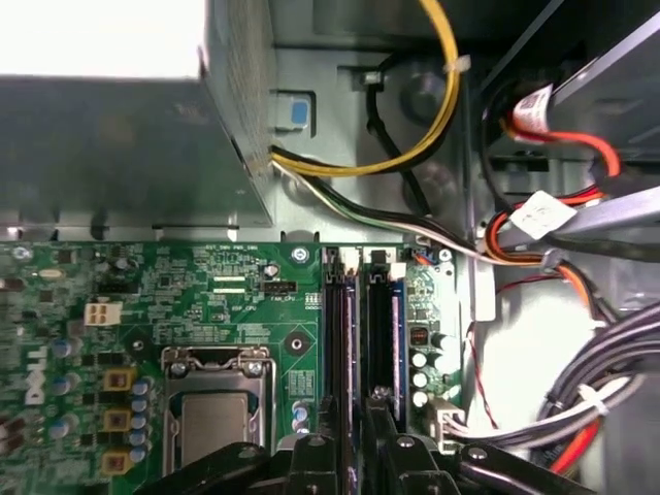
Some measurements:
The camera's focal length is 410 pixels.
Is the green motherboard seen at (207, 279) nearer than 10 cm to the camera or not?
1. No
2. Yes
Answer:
1
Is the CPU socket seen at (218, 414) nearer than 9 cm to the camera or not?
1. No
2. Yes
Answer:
1
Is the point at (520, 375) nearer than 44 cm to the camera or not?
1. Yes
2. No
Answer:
1
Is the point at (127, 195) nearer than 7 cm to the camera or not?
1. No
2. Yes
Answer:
1
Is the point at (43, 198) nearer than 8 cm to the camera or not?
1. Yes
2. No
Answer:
2
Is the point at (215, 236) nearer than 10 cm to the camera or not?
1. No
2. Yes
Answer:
1
